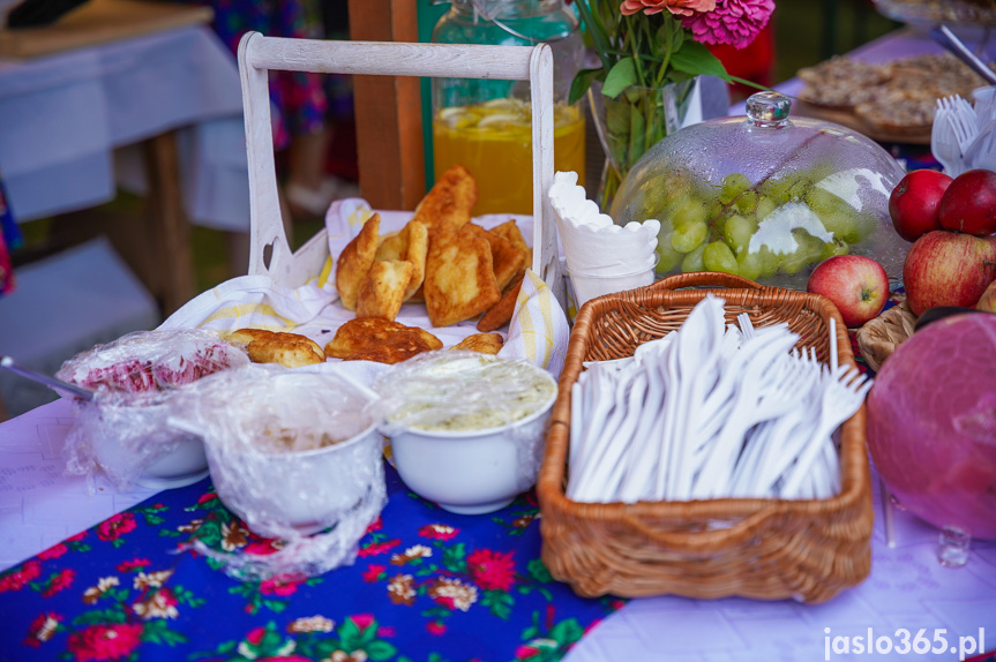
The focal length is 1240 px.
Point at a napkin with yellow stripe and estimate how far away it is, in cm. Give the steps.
Location: (328, 313)
Edge pixels: (179, 309), (563, 313)
Apparent size = sqrt((563 - 179)^2 + (313 - 309)^2) = 384 px
Physical size ≈ 37.3 cm
Distance = focal length * physical size / apparent size = 1240 * 37.3 / 384 = 120.4 cm
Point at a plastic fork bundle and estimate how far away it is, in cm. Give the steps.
Location: (710, 418)
Edge pixels: (571, 434), (865, 395)
Apparent size = sqrt((865 - 571)^2 + (434 - 395)^2) = 297 px
Physical size ≈ 21.8 cm
Distance = focal length * physical size / apparent size = 1240 * 21.8 / 297 = 91.0 cm
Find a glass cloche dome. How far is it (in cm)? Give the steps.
Location: (764, 195)
Edge pixels: (619, 193), (886, 200)
Apparent size = sqrt((886 - 619)^2 + (200 - 193)^2) = 267 px
Physical size ≈ 26.1 cm
Distance = focal length * physical size / apparent size = 1240 * 26.1 / 267 = 121.2 cm
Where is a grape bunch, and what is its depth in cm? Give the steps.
Location: (755, 224)
Edge pixels: (646, 217), (877, 219)
Apparent size = sqrt((877 - 646)^2 + (219 - 217)^2) = 231 px
Physical size ≈ 22.1 cm
Distance = focal length * physical size / apparent size = 1240 * 22.1 / 231 = 118.6 cm
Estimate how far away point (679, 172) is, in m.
1.23
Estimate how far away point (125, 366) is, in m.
1.02
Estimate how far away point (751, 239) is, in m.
1.18
